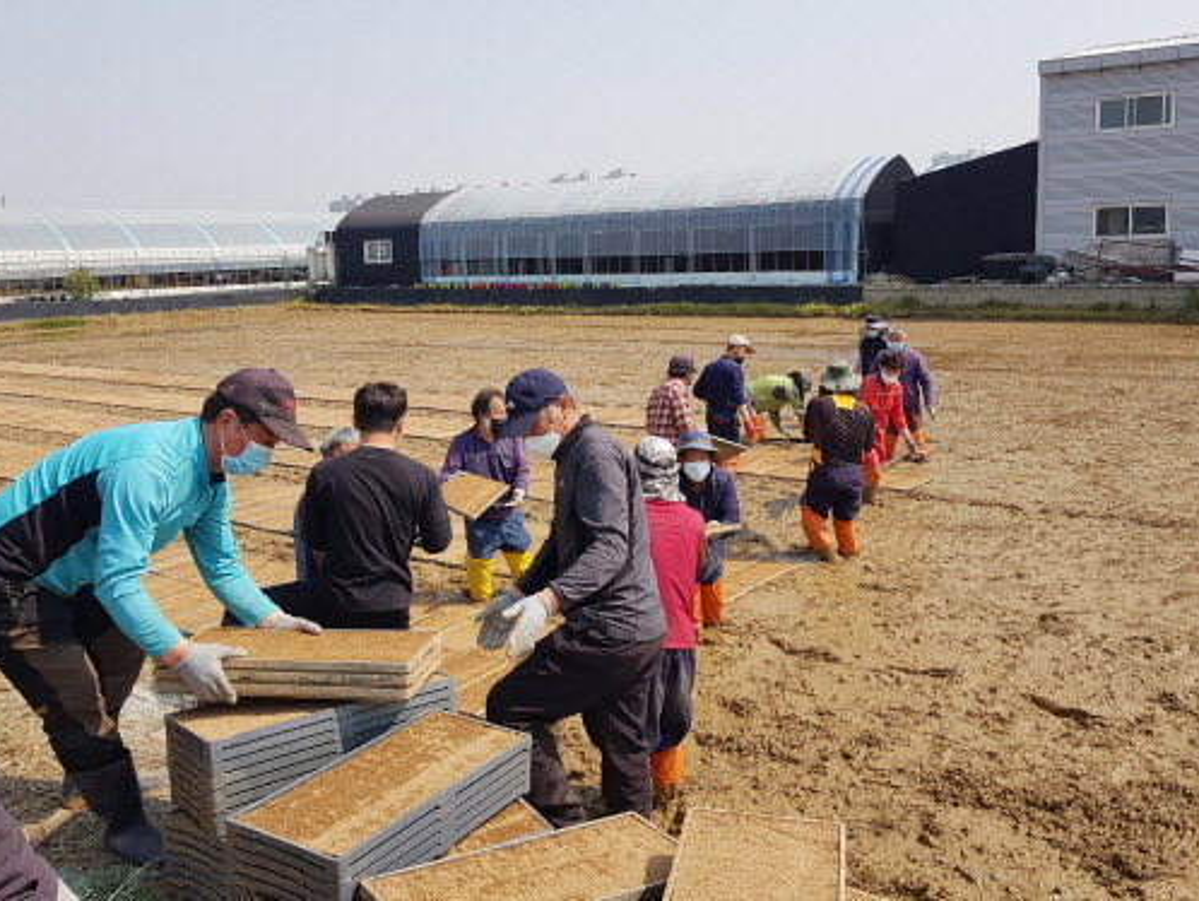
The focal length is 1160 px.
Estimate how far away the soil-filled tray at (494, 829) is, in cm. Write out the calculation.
Edges: (442, 857), (549, 825)
Actual size ≈ 37.3 cm
Apparent size = √((549 - 442)² + (857 - 825)²) = 112 px
Depth = focal length × actual size / apparent size = 1160 × 37.3 / 112 = 386.3 cm
